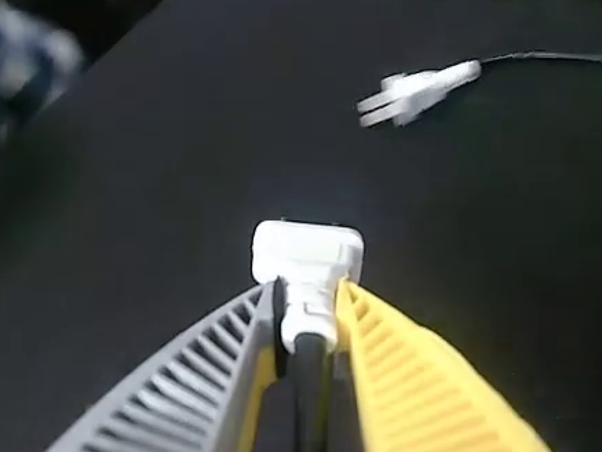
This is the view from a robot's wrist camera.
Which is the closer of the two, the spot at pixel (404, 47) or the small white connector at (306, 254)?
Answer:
The small white connector at (306, 254).
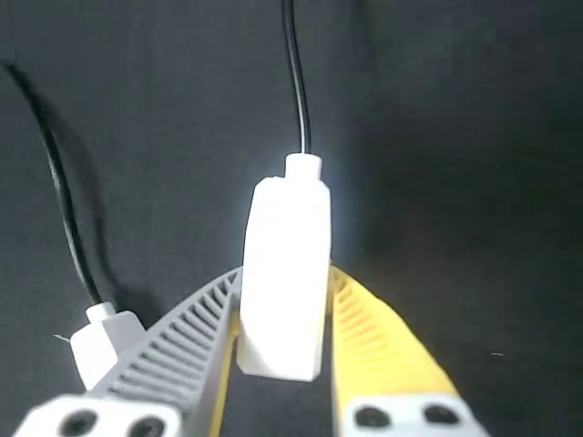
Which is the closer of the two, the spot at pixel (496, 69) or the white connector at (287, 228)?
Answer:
The white connector at (287, 228).
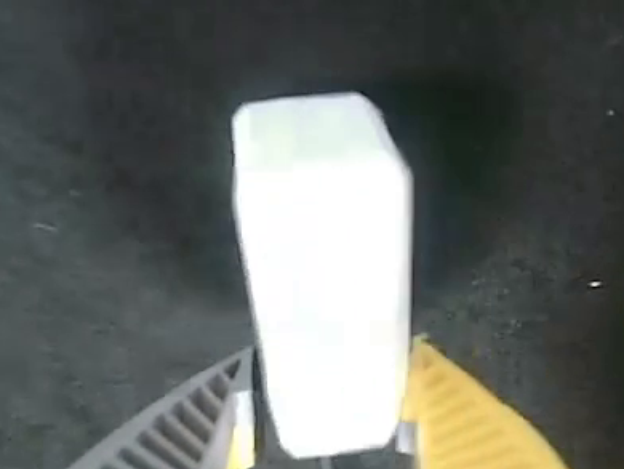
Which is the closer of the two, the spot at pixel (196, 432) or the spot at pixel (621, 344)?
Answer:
The spot at pixel (196, 432).
